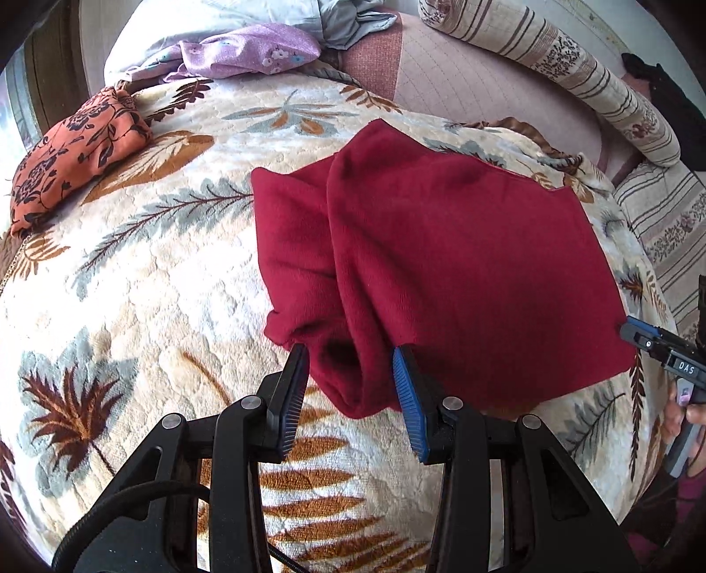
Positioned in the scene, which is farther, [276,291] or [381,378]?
[276,291]

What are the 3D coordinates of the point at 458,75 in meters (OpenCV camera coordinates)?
(0.208, -0.408, 0.370)

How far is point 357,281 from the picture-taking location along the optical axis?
0.469 ft

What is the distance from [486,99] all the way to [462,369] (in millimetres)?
544

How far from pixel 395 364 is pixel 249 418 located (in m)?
0.07

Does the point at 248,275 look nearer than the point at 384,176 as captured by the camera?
Yes

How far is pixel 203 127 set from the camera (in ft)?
0.88

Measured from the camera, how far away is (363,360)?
0.13m

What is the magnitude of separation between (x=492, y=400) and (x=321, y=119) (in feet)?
1.20

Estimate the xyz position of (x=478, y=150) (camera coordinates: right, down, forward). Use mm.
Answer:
(208, -223, 362)

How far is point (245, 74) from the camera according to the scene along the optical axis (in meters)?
0.32

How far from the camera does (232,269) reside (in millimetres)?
177

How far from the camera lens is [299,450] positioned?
0.12m

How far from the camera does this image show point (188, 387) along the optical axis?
129 millimetres

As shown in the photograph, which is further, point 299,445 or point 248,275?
point 248,275

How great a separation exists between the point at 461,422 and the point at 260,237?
0.15 metres

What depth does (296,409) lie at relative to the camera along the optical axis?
0.09m

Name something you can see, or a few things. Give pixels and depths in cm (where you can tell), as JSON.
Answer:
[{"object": "striped bolster", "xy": [573, 74]}, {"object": "leaf-patterned blanket", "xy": [146, 287], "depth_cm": 15.5}, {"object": "orange floral cloth", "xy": [74, 154]}, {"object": "purple floral cloth", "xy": [247, 50]}, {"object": "dark red fleece garment", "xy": [441, 264]}]
